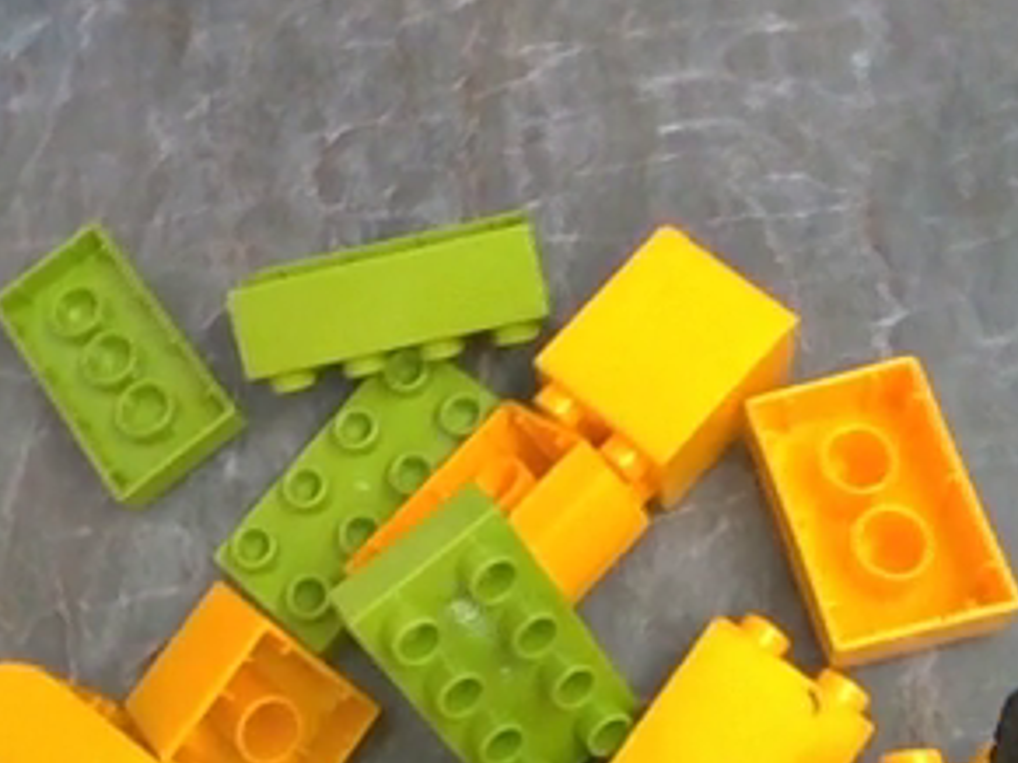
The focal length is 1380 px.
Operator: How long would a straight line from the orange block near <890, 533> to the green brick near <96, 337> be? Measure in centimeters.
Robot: 17.0 cm
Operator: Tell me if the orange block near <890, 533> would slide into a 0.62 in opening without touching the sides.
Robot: No
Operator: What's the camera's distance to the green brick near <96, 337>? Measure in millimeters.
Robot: 315 mm
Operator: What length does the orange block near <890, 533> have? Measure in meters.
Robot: 0.049 m
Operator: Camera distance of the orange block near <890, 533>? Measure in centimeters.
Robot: 24.4 cm
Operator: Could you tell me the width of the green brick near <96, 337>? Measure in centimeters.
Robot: 3.2 cm
